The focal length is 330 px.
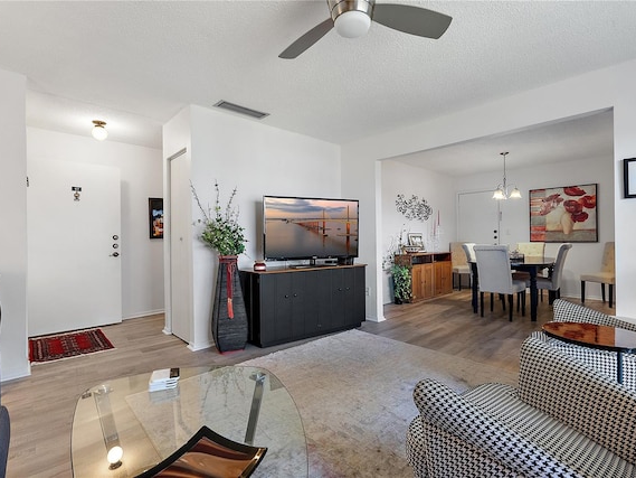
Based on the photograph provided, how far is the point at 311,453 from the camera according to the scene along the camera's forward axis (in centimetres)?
166

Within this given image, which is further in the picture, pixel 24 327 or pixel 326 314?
pixel 326 314

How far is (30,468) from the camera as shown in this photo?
5.40ft

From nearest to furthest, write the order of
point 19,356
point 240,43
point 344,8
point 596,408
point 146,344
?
1. point 596,408
2. point 344,8
3. point 240,43
4. point 19,356
5. point 146,344

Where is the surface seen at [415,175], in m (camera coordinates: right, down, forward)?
(1.93, -1.26, 6.42)

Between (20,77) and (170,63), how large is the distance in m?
1.34

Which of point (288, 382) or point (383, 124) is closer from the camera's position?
point (288, 382)

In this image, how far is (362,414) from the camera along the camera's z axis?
2.03m

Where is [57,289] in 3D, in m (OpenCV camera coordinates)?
(-3.14, 0.61, 3.99)

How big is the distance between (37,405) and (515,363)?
370 centimetres

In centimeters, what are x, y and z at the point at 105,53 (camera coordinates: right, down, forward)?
(-153, -134, 238)

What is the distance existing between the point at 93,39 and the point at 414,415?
3.22 m

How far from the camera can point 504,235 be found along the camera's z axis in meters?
6.70

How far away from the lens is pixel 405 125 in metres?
3.94

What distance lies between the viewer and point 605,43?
7.41 ft

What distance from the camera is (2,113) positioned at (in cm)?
269

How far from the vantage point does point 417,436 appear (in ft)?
3.74

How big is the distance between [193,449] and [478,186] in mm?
7320

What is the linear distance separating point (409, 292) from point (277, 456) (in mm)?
4650

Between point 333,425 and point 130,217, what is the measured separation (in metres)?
4.20

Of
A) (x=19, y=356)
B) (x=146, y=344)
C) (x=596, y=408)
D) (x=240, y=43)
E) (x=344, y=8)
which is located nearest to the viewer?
(x=596, y=408)

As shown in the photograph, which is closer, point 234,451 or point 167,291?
point 234,451

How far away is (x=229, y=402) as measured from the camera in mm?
1586
